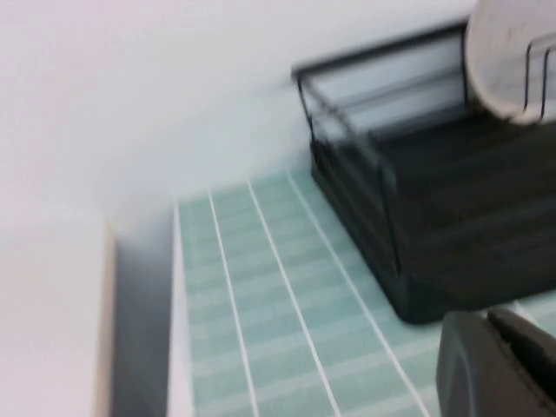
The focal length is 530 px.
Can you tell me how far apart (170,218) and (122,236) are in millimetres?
63

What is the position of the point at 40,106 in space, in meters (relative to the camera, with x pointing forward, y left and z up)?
(0.574, 0.258, 0.115)

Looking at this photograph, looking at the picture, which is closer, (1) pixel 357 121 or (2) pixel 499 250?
(2) pixel 499 250

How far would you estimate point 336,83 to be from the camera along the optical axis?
0.623 m

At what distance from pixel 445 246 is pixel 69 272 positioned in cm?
38.1

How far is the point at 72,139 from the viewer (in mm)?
595

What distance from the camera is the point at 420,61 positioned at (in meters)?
0.628

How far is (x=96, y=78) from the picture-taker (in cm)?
56.9

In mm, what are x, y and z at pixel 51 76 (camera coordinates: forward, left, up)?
(561, 241, 145)

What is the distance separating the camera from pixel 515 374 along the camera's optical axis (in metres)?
0.085

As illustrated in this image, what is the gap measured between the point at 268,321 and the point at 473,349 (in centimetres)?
34.5

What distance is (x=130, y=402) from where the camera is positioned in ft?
2.561

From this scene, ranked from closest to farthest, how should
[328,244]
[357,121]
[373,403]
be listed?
[373,403]
[328,244]
[357,121]

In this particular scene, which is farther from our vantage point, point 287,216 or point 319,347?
point 287,216

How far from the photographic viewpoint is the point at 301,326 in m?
0.416

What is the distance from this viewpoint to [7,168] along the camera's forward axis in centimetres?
60.1

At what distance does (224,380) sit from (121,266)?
1.118 ft

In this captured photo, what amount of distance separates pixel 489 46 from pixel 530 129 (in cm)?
10.2

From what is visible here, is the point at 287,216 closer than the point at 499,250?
No

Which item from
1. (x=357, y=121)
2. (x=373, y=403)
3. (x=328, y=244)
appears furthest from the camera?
(x=357, y=121)

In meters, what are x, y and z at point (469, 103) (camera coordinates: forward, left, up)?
(0.656, -0.233, 0.135)

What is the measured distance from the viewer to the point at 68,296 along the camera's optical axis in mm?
520

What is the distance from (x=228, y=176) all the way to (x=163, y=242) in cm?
12.1
